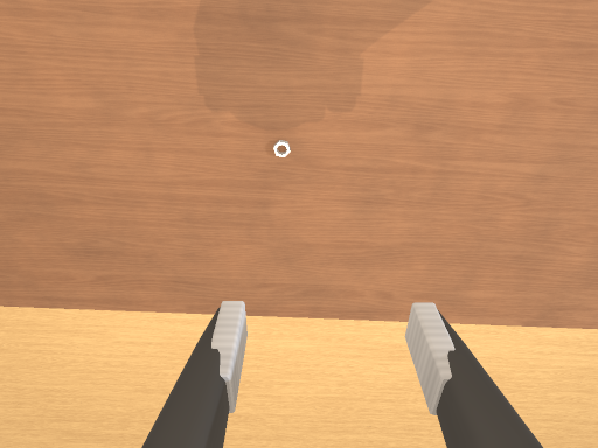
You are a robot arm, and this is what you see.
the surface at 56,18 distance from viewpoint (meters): 0.264
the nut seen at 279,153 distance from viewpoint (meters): 0.311
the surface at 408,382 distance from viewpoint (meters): 1.616
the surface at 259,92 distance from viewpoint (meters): 0.290
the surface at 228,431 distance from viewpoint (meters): 1.799
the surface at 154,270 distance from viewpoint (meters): 0.379
